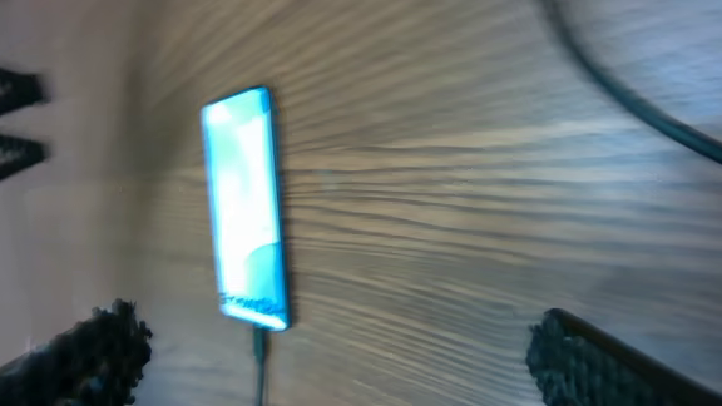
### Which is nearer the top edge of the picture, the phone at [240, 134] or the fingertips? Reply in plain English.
The phone at [240, 134] is nearer the top of the picture than the fingertips.

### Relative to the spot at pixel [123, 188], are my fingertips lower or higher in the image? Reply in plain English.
The fingertips are lower in the image.

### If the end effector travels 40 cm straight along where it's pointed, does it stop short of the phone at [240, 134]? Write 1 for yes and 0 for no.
0

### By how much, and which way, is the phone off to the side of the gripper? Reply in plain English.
The off-center distance of the phone from the gripper centerline is 7.5 cm to the left.

